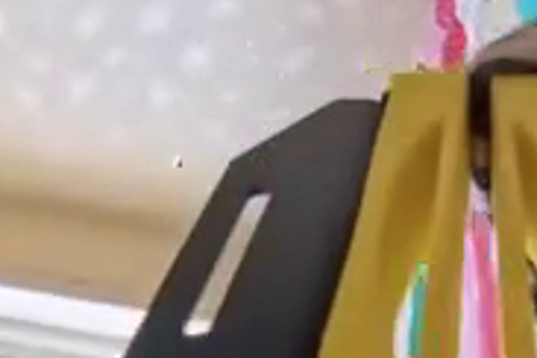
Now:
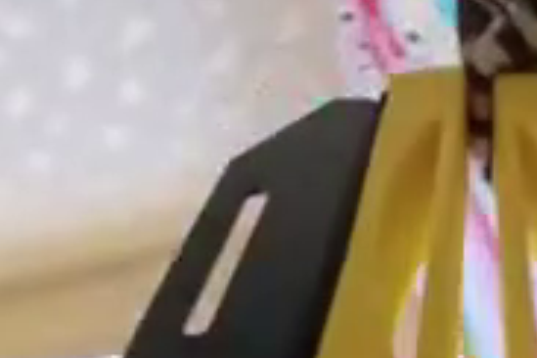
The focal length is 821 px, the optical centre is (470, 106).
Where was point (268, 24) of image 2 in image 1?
[347, 49]
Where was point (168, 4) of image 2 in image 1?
out of view
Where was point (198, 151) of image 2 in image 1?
[223, 136]
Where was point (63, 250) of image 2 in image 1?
[61, 181]
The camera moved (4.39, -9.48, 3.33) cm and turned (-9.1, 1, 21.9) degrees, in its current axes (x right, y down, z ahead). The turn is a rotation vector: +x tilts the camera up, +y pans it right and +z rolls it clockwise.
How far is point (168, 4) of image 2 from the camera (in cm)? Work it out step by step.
Same point in image 1: out of view, so can't triangulate
Depth ≈ 144.0 cm
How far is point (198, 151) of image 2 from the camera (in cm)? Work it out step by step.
Same point in image 1: (223, 136)
Lens distortion: too large to triangulate
Depth ≈ 176.1 cm
